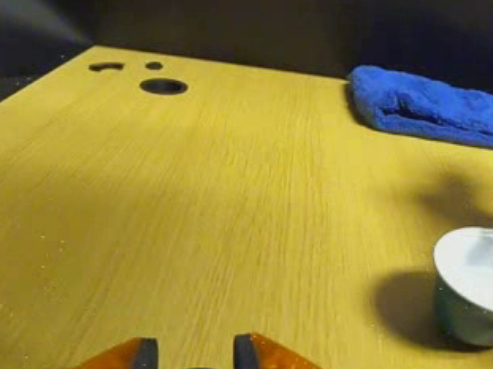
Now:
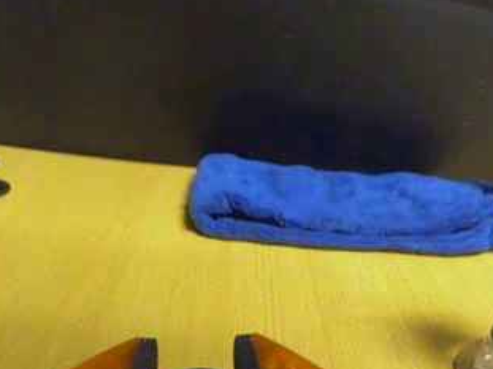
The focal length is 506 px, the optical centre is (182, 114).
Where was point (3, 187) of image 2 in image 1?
[180, 86]
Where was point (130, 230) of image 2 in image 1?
[311, 123]
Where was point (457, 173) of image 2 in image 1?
out of view
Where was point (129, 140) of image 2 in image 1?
[293, 51]
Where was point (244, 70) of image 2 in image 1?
out of view
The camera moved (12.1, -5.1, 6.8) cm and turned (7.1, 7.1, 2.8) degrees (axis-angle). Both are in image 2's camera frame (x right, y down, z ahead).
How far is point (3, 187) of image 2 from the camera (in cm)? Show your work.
In image 1: (180, 86)
Lens distortion: too large to triangulate
Depth ≈ 51.7 cm
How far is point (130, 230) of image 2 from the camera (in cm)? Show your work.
In image 1: (311, 123)
Lens distortion: too large to triangulate
Depth ≈ 45.1 cm
